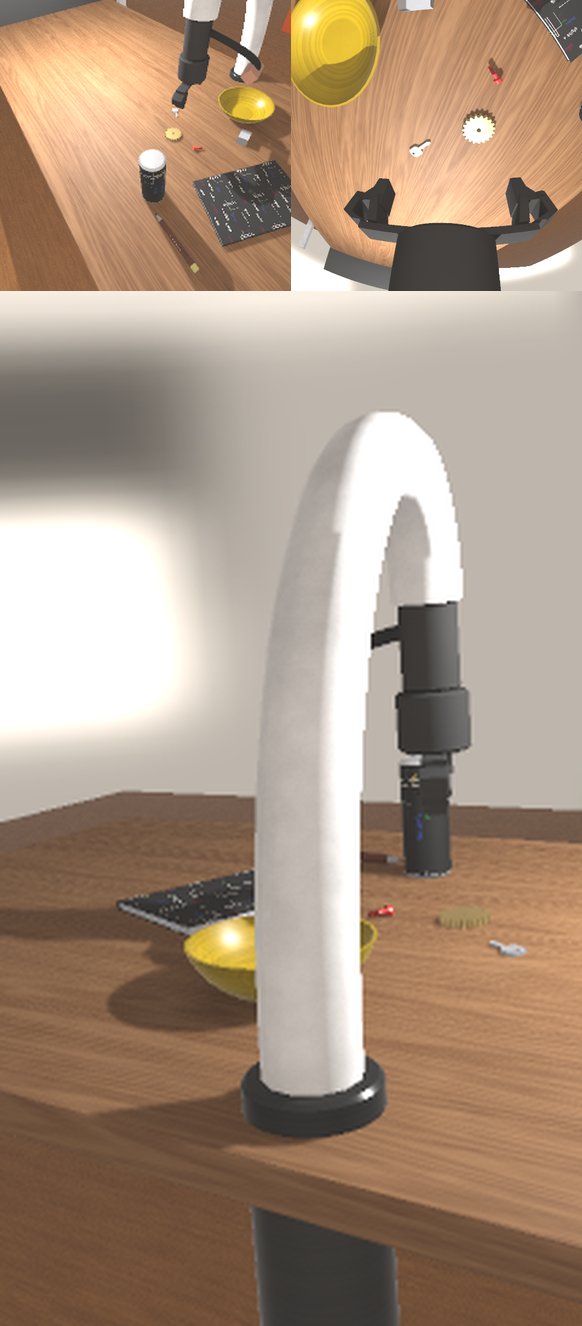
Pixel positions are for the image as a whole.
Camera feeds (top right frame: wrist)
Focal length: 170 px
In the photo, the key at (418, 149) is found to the left of the gripper.
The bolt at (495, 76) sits 0.142 m from the gripper's fingertips.
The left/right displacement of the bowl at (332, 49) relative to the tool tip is 0.163 m left.
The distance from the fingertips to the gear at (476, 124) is 0.122 m.
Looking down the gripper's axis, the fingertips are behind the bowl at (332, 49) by 0.118 m.
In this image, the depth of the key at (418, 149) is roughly 0.273 m.
